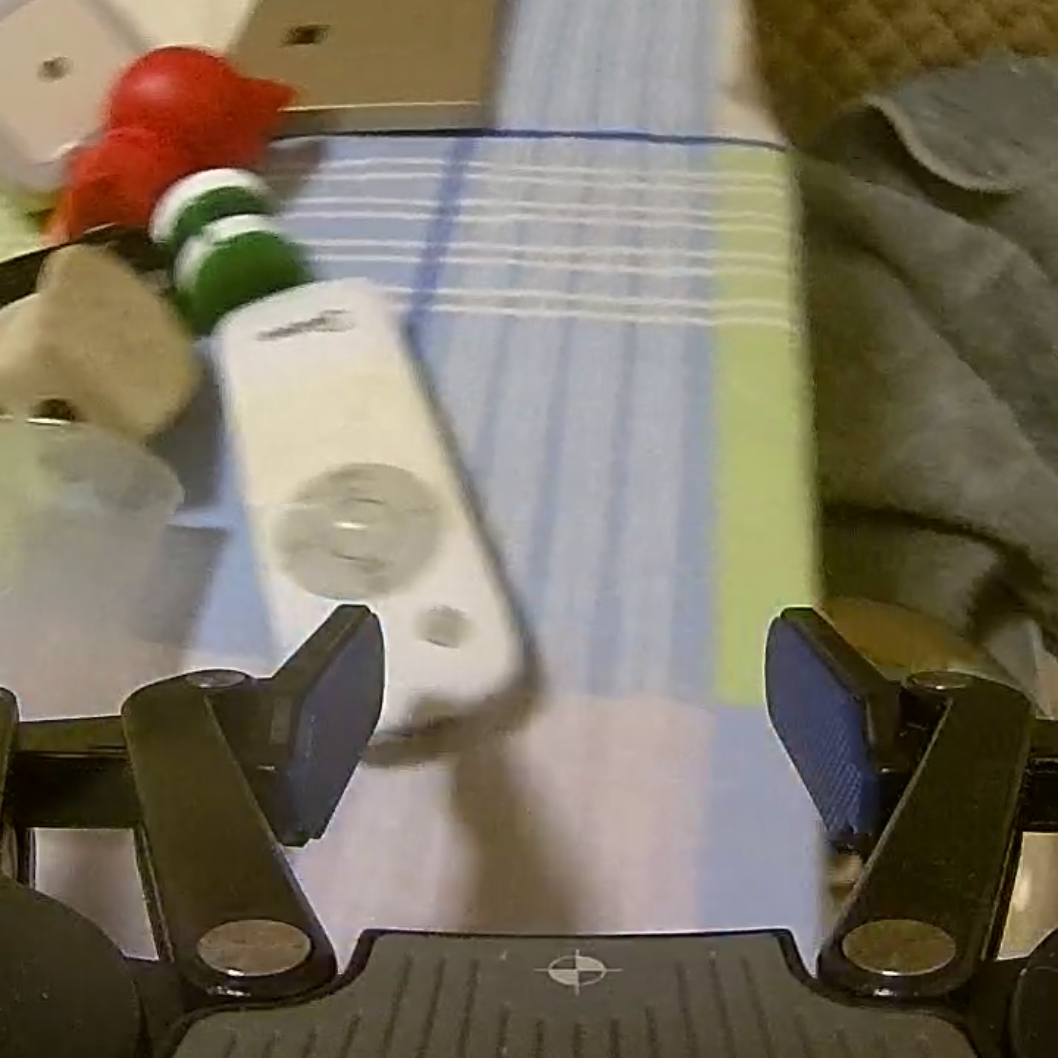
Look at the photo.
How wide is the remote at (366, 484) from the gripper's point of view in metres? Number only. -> 0.043
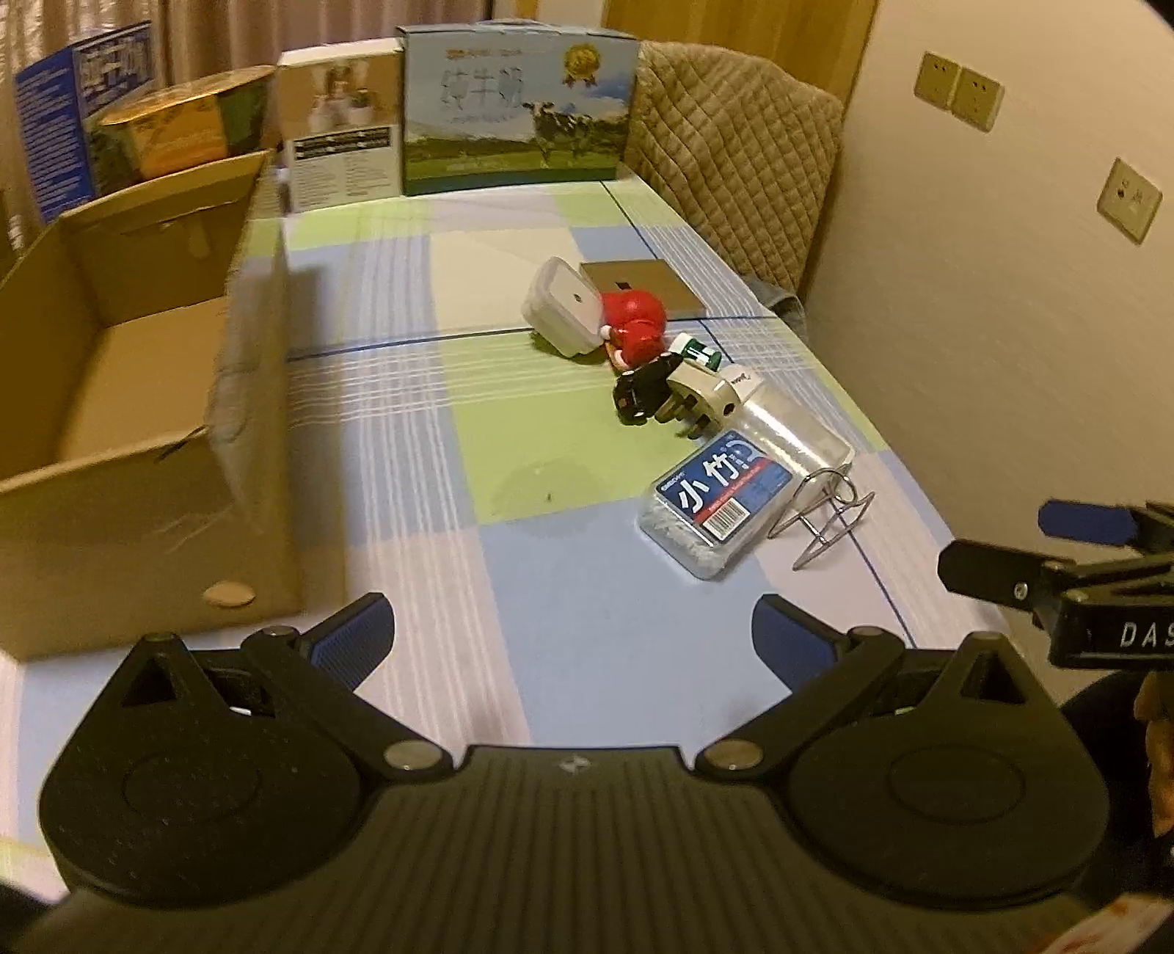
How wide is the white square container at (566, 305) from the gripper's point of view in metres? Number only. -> 0.067
